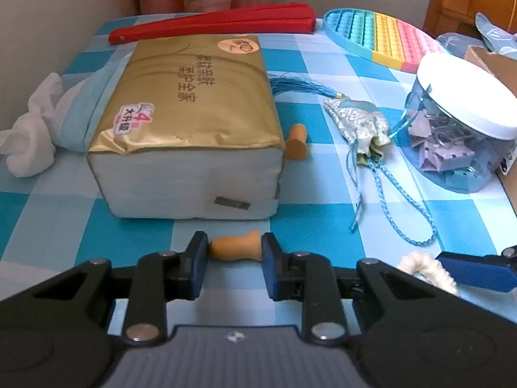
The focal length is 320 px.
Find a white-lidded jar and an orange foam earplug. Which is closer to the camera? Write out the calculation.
White-lidded jar: pixel (465, 120), depth ≈ 16.7 cm
Orange foam earplug: pixel (296, 145), depth ≈ 21.8 cm
Depths: 16.7 < 21.8
Closer to the camera: white-lidded jar
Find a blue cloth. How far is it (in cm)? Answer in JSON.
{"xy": [30, 228], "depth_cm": 17.4}
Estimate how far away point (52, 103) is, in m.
0.228
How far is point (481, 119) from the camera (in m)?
0.159
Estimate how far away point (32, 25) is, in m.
0.246
